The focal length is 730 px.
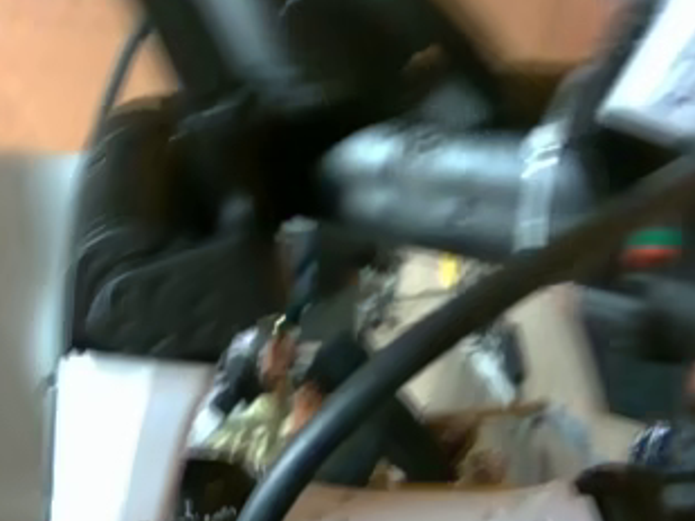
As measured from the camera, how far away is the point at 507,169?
0.587ft

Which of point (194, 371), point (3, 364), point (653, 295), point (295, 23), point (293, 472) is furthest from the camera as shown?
point (3, 364)

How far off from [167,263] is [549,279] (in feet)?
0.450

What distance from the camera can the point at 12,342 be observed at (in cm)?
387.3

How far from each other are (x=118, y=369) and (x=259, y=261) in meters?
0.072

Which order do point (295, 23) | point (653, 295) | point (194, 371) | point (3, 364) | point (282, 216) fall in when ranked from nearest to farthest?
point (653, 295) → point (295, 23) → point (282, 216) → point (194, 371) → point (3, 364)

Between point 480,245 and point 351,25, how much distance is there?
6.2 cm

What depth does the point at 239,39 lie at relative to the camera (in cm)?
17.5

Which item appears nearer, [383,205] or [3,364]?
[383,205]

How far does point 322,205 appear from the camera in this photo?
0.215m

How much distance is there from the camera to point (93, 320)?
0.702ft

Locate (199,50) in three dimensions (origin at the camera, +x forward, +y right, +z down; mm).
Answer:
(181, -37, -53)

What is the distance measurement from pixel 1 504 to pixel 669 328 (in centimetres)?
490.6

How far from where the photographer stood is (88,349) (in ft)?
0.752

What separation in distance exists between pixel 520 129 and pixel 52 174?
3.686m

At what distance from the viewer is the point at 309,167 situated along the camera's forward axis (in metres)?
0.212

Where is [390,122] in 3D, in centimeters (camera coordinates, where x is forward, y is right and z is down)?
(19.8, 1.0, -3.6)

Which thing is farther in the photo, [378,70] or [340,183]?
[340,183]

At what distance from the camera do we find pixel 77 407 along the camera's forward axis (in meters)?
0.258

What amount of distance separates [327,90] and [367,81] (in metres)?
0.011

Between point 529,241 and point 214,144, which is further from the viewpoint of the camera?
point 214,144

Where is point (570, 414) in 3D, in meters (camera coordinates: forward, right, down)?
(2.231, 0.642, 0.454)

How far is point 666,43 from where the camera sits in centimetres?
11.3
